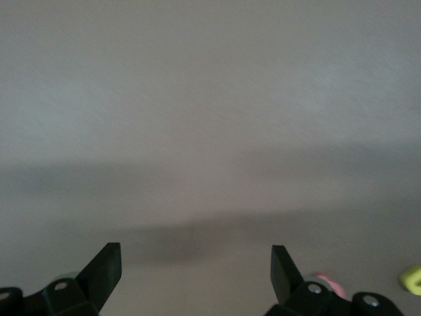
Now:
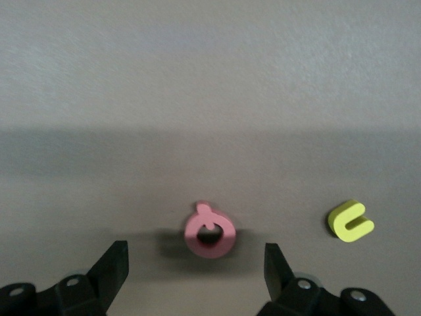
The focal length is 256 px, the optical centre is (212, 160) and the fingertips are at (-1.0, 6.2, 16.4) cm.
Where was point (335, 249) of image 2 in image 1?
[407, 298]
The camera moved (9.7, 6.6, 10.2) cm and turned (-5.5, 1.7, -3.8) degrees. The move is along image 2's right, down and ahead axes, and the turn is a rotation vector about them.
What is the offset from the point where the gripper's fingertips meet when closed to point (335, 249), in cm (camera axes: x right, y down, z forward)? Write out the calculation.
Same point in image 1: (407, 298)
Lens distortion: small
With the camera's turn undone = (407, 298) rotated by (5.5, -1.7, 3.8) degrees = (379, 277)
Disparity in x = 379 - 335 = 44 px
Pixels from centre = 379 - 212 = 167 px
Depth = (focal length * move right - pixels from centre * move ahead) / disparity = (256 * 9.7 - 167 * 10.2) / 44 = (2483.2 - 1703.4) / 44 = 779.8 / 44 = 17.7 cm
Right of the camera = (x - centre x) * depth / focal length = (335 - 212) * 17.7 / 256 = 8.5 cm
Down from the camera = (y - centre y) * depth / focal length = (249 - 160) * 17.7 / 256 = 6.2 cm
From the fingertips = (right, down, depth) - fingertips = (8.5, 6.2, 17.7) - (-1.0, 6.2, 16.4) = (9.5, 0.0, 1.3) cm
Would the fingertips close on that exact spot? no
